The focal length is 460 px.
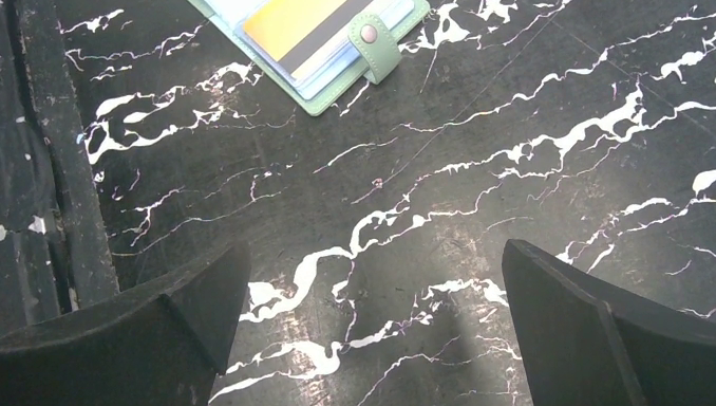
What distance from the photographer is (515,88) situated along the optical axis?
27.1cm

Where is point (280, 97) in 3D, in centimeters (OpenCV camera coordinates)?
(-4.8, -6.6, 28.6)

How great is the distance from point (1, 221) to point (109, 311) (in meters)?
0.267

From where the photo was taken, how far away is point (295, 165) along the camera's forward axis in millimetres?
276

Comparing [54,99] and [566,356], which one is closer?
[566,356]

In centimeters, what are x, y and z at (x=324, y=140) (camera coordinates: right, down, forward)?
(-2.0, -3.8, 27.7)

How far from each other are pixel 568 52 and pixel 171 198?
25.7 centimetres

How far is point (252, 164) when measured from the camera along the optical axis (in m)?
0.279

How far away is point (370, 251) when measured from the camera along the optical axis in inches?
10.22

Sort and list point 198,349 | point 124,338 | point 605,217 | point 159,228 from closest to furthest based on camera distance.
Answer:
point 124,338 < point 198,349 < point 605,217 < point 159,228

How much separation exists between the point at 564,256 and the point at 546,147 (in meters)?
0.063

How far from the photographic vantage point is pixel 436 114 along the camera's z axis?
27.2 cm

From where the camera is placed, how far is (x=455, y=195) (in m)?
0.261

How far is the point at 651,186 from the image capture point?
249 mm

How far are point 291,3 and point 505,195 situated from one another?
6.98 inches

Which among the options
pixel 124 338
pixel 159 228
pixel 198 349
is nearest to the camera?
pixel 124 338

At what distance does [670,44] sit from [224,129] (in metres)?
0.278

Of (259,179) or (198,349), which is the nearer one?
(198,349)

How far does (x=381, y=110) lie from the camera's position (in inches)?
10.90

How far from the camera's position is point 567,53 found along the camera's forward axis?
27.2cm

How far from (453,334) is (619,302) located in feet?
0.545

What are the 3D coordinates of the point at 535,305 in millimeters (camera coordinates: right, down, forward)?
(46, 26, 115)

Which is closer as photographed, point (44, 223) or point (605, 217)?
point (605, 217)
